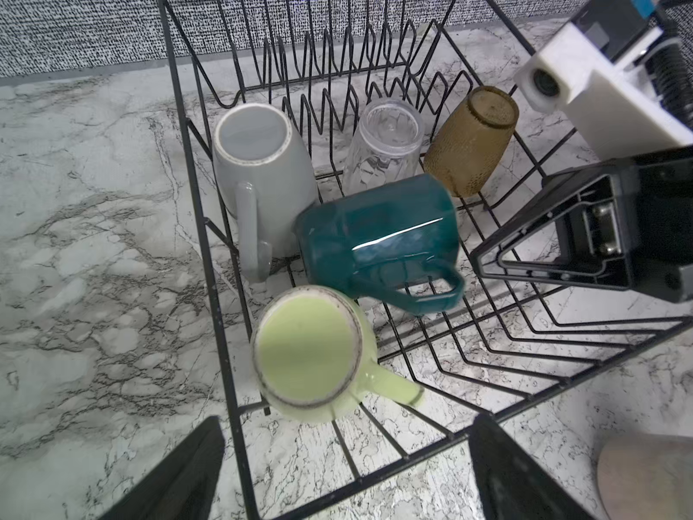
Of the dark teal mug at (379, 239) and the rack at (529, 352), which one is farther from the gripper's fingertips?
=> the rack
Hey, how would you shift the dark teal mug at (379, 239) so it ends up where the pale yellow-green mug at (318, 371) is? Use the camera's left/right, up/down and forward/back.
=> 3.4 cm to the left, 6.0 cm down and 5.3 cm back
